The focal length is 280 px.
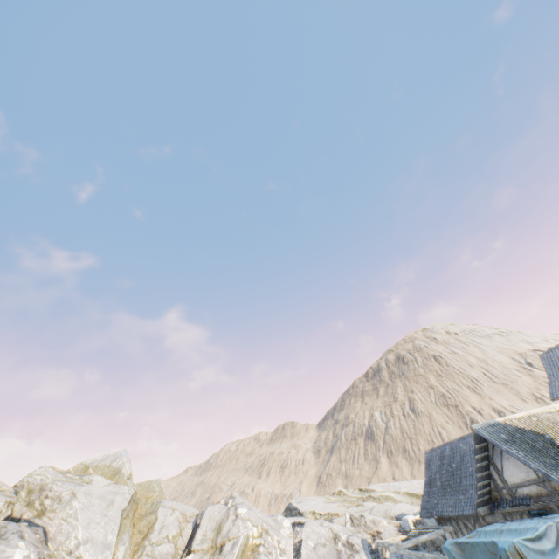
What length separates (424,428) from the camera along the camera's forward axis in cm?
6612

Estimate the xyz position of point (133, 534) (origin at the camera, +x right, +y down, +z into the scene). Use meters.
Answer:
(-9.90, 17.28, 18.91)

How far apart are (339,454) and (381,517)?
208 ft

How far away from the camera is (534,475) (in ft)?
37.0

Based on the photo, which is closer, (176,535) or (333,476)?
(176,535)

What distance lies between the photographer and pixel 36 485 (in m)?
18.5

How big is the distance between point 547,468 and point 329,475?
7708cm

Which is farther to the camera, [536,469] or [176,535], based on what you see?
[176,535]

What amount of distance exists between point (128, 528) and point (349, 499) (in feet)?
75.8

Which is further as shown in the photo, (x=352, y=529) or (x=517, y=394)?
(x=517, y=394)

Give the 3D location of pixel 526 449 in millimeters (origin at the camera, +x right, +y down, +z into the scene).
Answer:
(10201, 7023, 11555)

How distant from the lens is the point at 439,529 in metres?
14.4

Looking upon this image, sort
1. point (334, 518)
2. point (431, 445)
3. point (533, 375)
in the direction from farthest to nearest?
point (533, 375)
point (431, 445)
point (334, 518)

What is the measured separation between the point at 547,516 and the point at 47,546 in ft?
79.5

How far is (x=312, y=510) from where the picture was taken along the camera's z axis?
2917 centimetres

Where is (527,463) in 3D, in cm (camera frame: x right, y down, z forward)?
(965, 714, 1086)

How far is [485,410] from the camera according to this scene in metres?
61.2

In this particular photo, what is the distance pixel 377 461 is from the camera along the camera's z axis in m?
66.8

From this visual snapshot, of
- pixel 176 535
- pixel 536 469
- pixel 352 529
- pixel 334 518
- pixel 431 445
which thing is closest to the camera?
pixel 536 469

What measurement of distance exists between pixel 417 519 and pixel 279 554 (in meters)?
10.2

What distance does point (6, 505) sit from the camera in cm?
1702

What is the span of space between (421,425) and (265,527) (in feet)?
204

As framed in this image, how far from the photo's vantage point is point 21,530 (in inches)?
607
